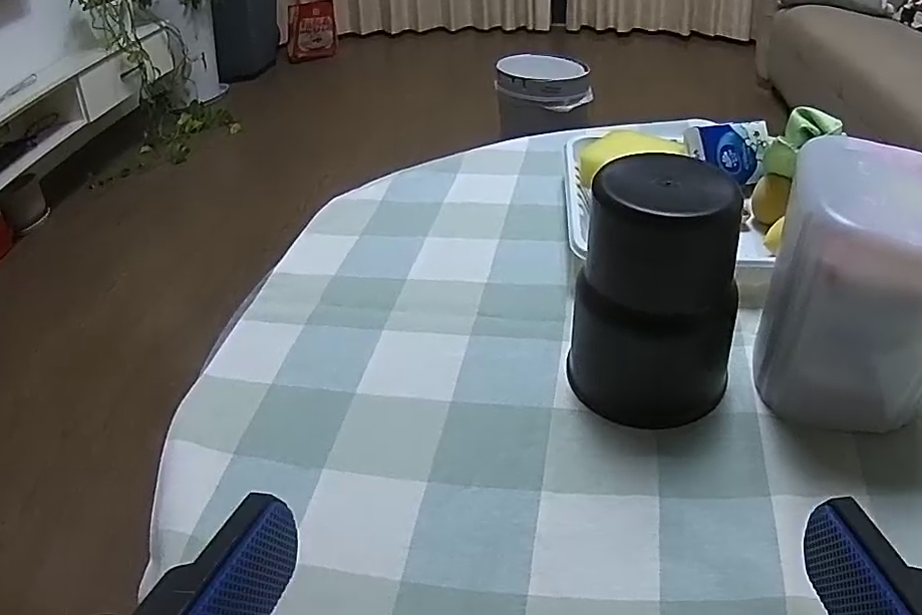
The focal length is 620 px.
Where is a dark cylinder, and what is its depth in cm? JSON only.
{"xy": [654, 294], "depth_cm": 26.5}
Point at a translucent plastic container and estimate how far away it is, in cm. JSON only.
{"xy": [883, 262], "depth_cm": 22.7}
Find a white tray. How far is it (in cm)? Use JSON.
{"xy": [754, 262], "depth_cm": 36.4}
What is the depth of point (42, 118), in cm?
143.6
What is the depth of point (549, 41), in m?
2.589
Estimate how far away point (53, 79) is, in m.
1.345
